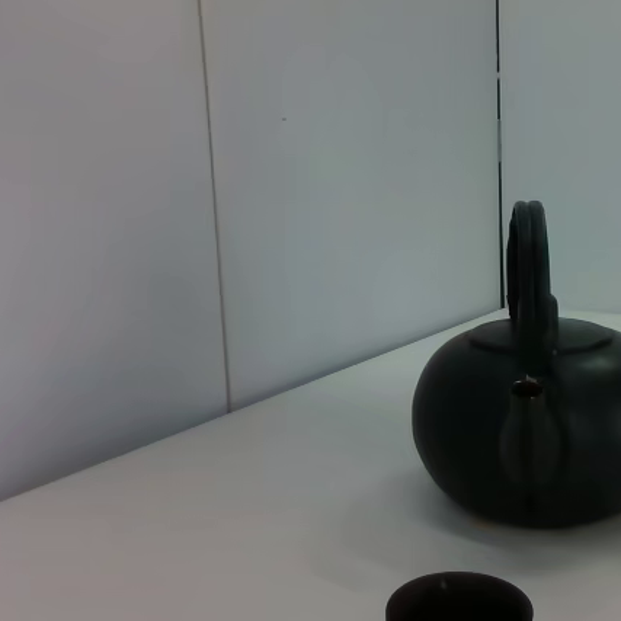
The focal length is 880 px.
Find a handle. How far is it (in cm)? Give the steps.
Position in the image: (534, 307)
Endpoints: (519, 202), (541, 374)
Span in pixels = √((541 − 519)² + (374 − 202)²) = 173 px
True span ≈ 8.5 cm
Distance = focal length × true span / span in pixels = 880 × 8.5 / 173 = 43.2 cm
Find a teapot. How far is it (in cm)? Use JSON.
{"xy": [546, 413], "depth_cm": 39.4}
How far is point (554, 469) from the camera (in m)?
0.412
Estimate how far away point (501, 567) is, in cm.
40.2
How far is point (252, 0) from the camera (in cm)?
64.9
